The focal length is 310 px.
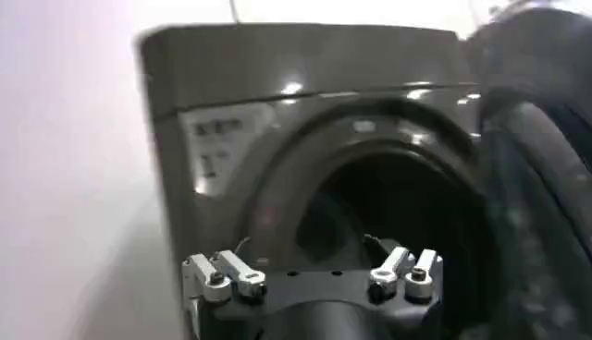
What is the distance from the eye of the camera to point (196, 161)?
1.430ft

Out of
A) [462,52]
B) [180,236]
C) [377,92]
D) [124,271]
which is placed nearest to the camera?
[180,236]

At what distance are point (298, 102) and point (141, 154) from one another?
878 mm

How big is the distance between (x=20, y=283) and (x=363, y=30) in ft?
3.825

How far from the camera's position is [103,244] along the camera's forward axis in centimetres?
102.1

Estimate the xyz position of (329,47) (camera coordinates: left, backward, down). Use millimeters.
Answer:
(-62, -532, -215)

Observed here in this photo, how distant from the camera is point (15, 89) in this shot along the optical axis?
42.13 inches

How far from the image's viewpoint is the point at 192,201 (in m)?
0.432

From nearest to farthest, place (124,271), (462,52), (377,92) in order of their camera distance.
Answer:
(377,92), (462,52), (124,271)

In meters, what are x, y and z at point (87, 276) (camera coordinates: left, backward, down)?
(0.660, -0.966, 0.340)

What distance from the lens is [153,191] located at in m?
1.112

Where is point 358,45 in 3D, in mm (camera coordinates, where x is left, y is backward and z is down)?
(-118, -559, -229)

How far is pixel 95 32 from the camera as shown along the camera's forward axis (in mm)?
1218

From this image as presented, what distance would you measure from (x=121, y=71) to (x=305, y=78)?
1030 millimetres

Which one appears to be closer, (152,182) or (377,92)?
(377,92)

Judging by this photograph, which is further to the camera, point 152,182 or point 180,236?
point 152,182

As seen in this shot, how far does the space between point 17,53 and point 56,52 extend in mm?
117

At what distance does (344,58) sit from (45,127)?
1.101 meters

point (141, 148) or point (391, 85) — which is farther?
point (141, 148)

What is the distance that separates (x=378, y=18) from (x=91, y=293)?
1.853 meters

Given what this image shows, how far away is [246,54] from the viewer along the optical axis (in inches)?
18.75

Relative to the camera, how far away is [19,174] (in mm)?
1005

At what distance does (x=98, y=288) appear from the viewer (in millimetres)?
966
